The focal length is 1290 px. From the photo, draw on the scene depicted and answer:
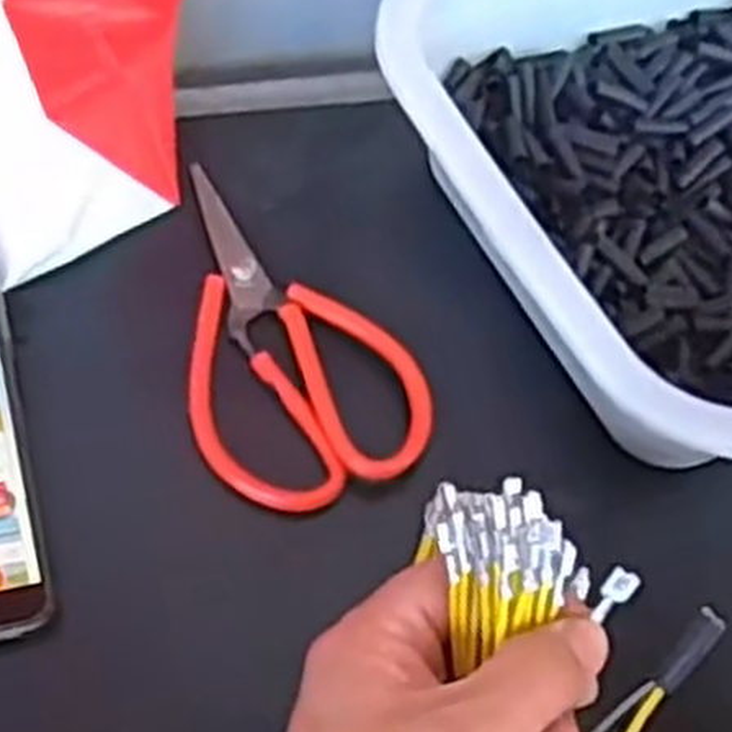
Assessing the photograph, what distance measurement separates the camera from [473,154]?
1.506ft

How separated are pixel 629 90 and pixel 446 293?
12.8 centimetres

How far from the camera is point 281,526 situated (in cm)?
46.8

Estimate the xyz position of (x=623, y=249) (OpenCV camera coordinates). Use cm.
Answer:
(10.2, -4.6, 52.1)

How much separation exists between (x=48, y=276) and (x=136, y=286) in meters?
0.034

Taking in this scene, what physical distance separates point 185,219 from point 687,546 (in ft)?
0.773

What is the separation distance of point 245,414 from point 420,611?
0.145 m

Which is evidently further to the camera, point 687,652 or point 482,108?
point 482,108

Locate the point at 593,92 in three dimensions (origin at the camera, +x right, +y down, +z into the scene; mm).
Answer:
(95, -114, 549)

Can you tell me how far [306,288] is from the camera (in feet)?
1.672

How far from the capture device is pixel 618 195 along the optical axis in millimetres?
533

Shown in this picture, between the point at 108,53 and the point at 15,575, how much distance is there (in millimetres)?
218

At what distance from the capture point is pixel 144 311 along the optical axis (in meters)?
0.496

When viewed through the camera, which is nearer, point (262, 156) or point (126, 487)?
point (126, 487)

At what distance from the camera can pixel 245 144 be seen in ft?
1.819

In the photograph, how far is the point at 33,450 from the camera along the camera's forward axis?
1.492 feet

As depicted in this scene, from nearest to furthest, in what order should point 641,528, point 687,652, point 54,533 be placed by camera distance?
point 687,652, point 54,533, point 641,528

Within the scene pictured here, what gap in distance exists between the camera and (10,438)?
1.474 feet

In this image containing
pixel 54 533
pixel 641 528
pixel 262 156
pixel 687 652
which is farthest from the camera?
pixel 262 156

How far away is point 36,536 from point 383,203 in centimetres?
19.7

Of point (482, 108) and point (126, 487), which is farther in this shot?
point (482, 108)

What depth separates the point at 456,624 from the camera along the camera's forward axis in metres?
0.362

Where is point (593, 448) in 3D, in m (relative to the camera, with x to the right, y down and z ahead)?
(0.086, 0.032, 0.493)
